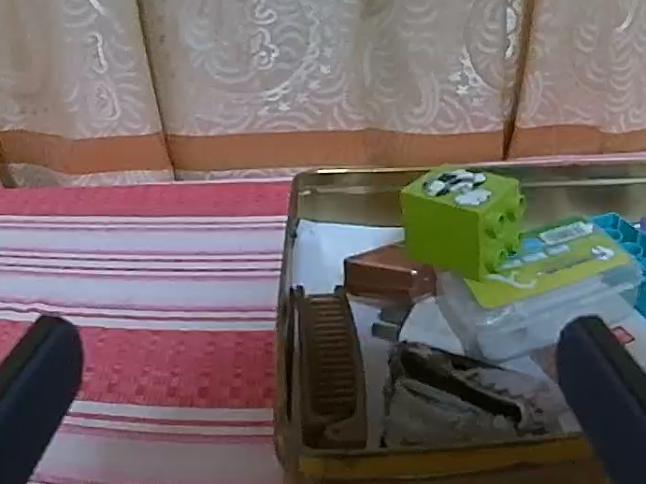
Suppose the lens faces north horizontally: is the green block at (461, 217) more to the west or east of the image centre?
east

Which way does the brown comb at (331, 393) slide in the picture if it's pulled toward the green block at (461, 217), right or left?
right

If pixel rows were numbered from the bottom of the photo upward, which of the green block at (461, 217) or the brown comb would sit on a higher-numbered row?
the green block

